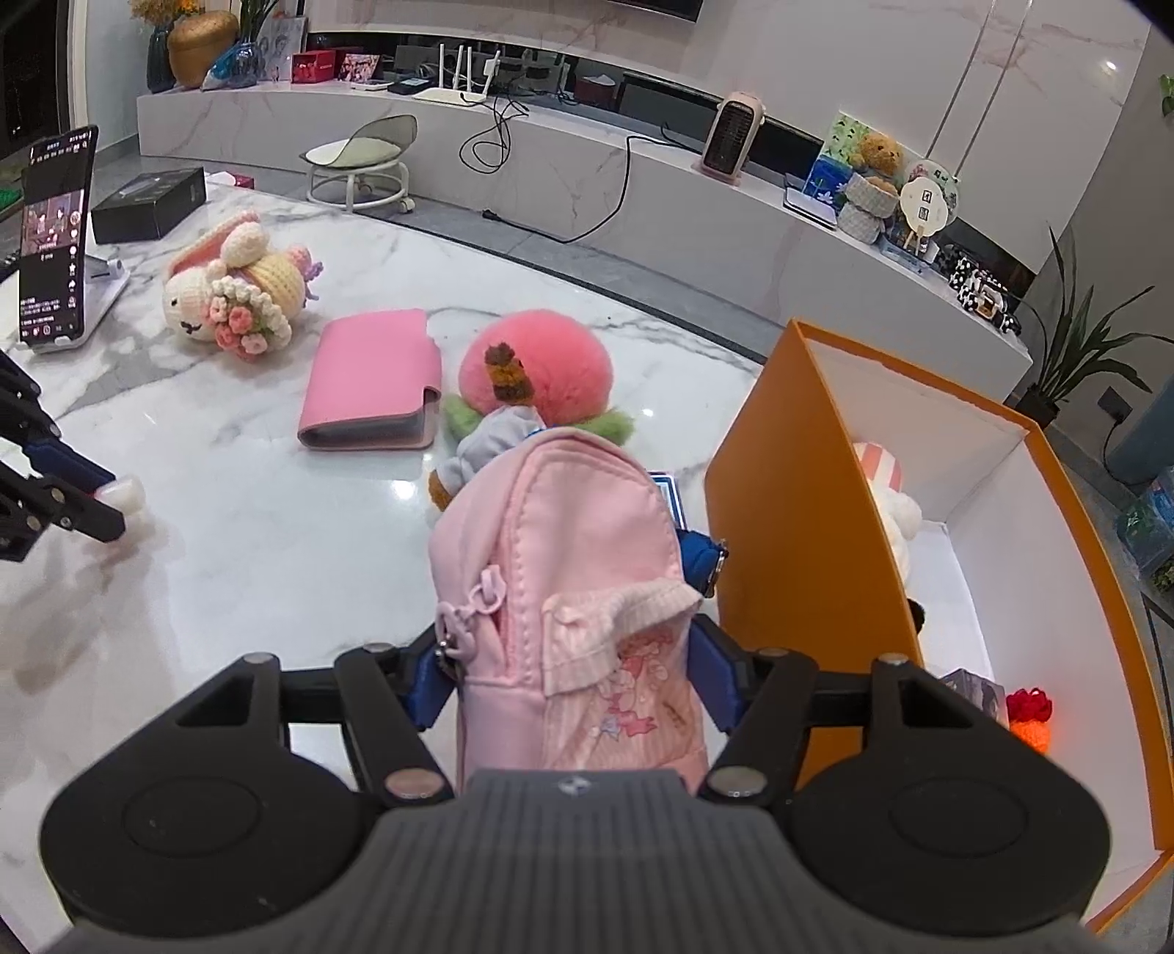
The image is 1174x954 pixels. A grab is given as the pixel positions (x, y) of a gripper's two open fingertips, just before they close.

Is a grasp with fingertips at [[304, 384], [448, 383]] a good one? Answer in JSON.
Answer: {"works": true}

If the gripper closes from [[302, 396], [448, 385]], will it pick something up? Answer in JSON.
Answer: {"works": true}

